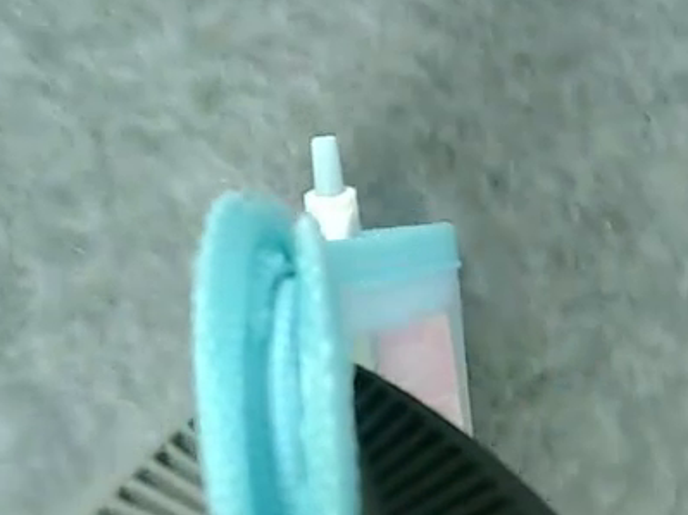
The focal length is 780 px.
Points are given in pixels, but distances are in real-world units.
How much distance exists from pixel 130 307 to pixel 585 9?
12.1 cm

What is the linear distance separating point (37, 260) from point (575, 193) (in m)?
0.12

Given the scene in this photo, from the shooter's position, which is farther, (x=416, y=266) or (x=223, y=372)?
(x=416, y=266)

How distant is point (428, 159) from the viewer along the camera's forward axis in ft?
0.57

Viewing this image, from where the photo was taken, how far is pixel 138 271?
168mm

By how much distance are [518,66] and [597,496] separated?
4.00 inches

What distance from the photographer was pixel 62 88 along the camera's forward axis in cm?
16.6

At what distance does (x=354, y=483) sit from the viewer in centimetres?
10.2

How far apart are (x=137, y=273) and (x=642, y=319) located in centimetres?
11.5

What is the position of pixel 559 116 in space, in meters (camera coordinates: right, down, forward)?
(0.049, -0.032, 0.178)

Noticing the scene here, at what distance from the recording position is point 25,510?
0.17m

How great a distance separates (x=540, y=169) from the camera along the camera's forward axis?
17.8 cm

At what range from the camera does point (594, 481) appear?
0.589 feet

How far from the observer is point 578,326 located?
17.9cm

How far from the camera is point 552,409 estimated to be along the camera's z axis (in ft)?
0.58

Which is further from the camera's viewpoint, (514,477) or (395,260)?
(395,260)

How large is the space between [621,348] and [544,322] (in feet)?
0.07

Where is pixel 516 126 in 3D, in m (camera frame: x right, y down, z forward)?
(0.039, -0.030, 0.177)

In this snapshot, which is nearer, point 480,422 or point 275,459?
point 275,459

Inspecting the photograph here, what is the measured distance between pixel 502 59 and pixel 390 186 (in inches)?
1.51

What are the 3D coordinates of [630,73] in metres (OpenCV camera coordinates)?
(0.066, -0.042, 0.179)
